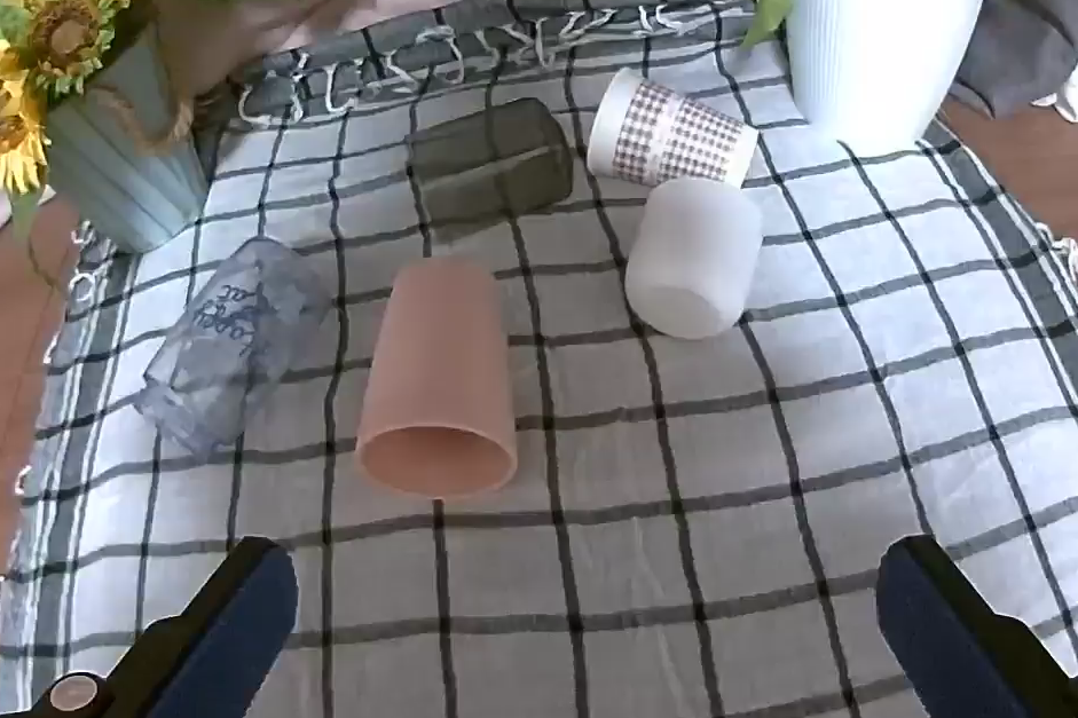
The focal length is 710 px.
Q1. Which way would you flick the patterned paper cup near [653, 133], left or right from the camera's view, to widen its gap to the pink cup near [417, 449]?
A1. Right.

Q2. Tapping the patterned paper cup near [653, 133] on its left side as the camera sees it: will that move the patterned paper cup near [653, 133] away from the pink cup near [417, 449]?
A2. Yes.

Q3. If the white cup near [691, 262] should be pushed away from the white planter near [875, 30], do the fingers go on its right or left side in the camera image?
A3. Right.

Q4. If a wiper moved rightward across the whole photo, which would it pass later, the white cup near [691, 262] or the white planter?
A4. The white planter.

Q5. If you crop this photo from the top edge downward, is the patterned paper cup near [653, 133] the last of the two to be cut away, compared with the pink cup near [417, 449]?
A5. No.

